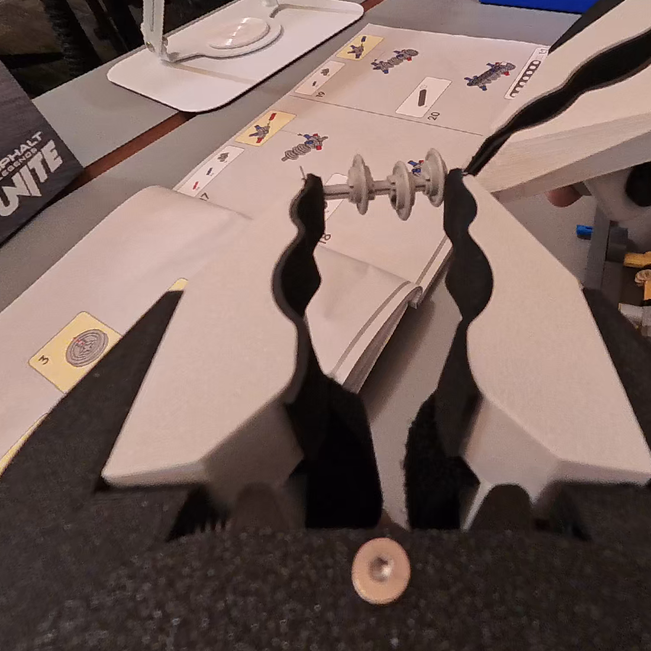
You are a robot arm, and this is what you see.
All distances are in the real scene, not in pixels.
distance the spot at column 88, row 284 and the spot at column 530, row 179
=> 24.0 cm.
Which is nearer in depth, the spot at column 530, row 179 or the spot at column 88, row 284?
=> The spot at column 530, row 179.
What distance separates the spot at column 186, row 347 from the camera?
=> 8.7 cm.
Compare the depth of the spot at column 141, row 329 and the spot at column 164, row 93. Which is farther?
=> The spot at column 164, row 93.
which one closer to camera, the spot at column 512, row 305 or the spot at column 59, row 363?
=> The spot at column 512, row 305.
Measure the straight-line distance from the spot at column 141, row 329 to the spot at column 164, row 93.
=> 39.2 cm.
